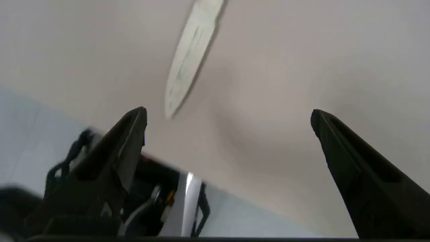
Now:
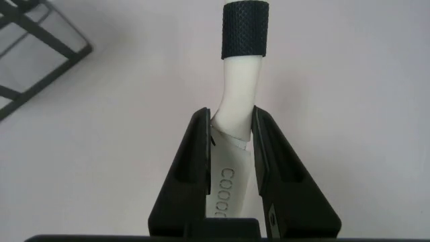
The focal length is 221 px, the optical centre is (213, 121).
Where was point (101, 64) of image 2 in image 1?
out of view
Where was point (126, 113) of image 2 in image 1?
out of view
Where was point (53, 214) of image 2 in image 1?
[22, 48]
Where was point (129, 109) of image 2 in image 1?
out of view
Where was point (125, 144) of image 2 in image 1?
out of view
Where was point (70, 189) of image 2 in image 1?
[28, 23]
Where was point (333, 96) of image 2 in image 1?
out of view
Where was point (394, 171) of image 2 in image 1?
out of view
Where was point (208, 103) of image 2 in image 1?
out of view
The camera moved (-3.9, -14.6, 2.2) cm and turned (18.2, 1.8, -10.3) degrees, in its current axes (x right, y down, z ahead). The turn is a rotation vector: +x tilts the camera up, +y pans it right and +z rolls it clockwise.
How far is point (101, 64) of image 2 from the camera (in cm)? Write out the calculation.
Match in image 1: out of view, so can't triangulate
Depth ≈ 30.7 cm
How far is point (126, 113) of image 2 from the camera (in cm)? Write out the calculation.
Match in image 1: out of view, so can't triangulate
Depth ≈ 28.4 cm
